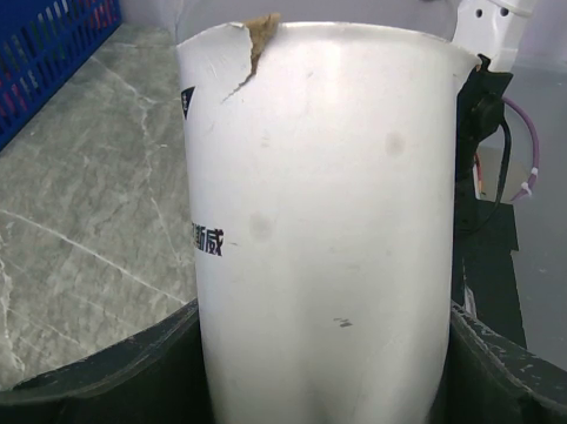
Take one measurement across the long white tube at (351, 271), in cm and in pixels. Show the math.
True size ~ 5.6 cm
Edges: (197, 271), (451, 271)
Size in pixels = 451 - 197 = 254 px
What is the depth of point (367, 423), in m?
0.09
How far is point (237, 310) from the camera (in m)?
0.09
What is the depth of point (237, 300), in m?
0.09
